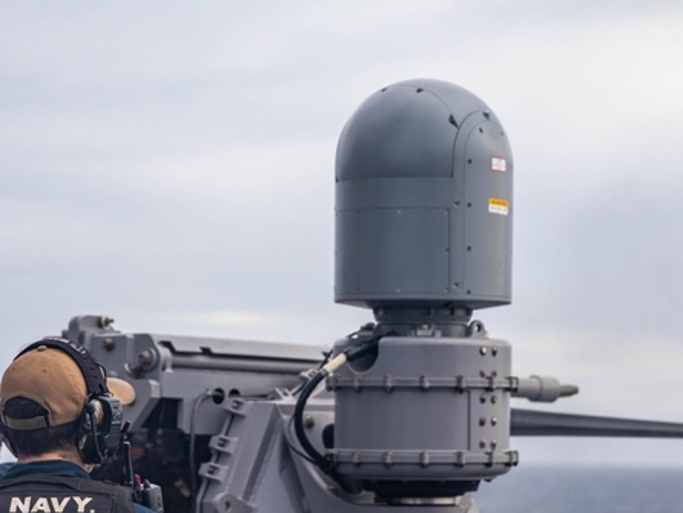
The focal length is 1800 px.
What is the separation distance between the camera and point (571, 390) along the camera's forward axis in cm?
731

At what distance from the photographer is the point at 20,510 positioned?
386 cm

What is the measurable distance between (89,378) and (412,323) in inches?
105

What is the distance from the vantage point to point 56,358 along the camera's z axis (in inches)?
160

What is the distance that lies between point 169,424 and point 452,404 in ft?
3.60

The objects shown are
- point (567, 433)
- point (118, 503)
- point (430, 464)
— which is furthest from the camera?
point (567, 433)

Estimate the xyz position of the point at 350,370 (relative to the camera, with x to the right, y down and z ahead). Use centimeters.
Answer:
(3, 41, 653)

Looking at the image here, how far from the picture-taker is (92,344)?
679cm

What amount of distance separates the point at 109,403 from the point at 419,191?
2.71 metres

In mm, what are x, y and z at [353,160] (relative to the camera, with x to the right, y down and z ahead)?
(47, -357, 6750)

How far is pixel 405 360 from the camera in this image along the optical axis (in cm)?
643

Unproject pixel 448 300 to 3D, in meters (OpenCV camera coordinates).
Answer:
(0.39, 0.16, 6.59)

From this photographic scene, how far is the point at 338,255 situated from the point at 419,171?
48 cm

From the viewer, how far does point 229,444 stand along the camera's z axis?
661cm

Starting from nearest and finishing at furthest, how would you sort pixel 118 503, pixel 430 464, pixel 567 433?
pixel 118 503 < pixel 430 464 < pixel 567 433

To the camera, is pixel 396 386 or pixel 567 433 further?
pixel 567 433

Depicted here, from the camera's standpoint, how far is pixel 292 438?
21.7ft

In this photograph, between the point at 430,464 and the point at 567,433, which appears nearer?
the point at 430,464

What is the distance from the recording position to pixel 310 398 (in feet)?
22.2

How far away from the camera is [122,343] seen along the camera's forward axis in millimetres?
6747

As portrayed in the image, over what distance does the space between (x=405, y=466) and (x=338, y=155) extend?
1.24 meters
